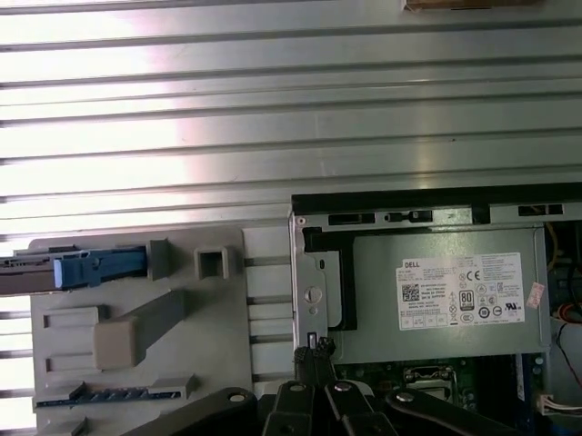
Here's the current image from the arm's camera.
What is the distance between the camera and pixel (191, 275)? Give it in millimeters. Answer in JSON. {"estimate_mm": 365}
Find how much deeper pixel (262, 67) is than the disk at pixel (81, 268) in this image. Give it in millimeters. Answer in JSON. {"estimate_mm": 155}
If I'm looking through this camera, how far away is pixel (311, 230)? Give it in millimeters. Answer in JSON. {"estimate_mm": 206}
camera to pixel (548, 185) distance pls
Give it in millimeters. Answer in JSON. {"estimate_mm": 207}
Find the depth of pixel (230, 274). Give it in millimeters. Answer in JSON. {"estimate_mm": 338}
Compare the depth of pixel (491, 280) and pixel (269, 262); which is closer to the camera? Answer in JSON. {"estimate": "pixel (491, 280)"}
